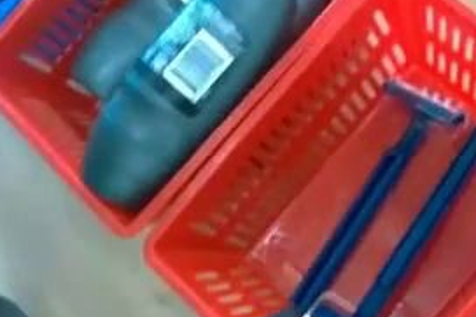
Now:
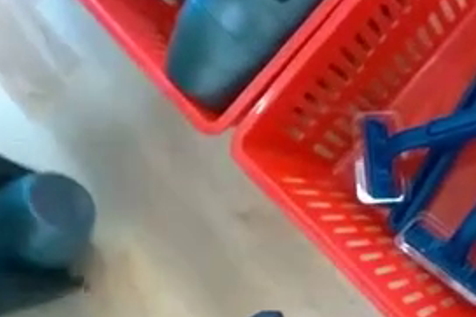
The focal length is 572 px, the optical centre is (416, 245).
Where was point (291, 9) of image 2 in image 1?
[198, 124]
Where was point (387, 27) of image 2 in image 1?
[290, 135]
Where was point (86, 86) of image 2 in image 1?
[2, 172]
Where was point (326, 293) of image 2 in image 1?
out of view
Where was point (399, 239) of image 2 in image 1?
out of view
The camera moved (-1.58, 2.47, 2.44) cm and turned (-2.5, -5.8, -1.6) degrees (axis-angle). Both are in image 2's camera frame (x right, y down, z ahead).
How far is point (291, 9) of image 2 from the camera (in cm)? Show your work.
Same point in image 1: (198, 124)
Lens distortion: small
With the camera's turn undone = (198, 124) rotated by (2.5, 5.8, 1.6) degrees = (264, 97)
Disparity in y = 97 - 9 = 88 px
Pixels from centre = 97 - 245 = -148 px
Depth = (focal length · move down - pixels from centre · move ahead) / disparity = (572 · 2.47 - (-148) · 2.44) / 88 = (1412.84 - (-361.12)) / 88 = 1773.96 / 88 = 20.2 cm
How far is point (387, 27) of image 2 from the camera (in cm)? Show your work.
Same point in image 1: (290, 135)
Lens distortion: small
With the camera's turn undone = (290, 135) rotated by (2.5, 5.8, 1.6) degrees = (352, 108)
Disparity in y = 108 - 27 = 81 px
Pixels from centre = 108 - 245 = -137 px
Depth = (focal length · move down - pixels from centre · move ahead) / disparity = (572 · 2.47 - (-137) · 2.44) / 81 = (1412.84 - (-334.28)) / 81 = 1747.12 / 81 = 21.6 cm
